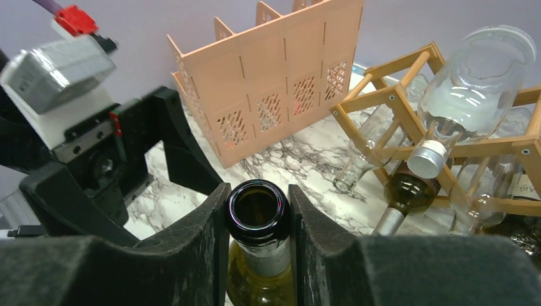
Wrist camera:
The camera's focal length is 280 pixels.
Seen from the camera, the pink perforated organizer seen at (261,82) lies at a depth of 47.7 centimetres.
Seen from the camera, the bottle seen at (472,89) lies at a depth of 37.5 centimetres.
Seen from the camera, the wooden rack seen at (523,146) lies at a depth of 29.3 centimetres.
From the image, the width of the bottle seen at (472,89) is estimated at 9.6 centimetres.
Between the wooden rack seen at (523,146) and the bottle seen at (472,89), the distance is 11.5 centimetres.
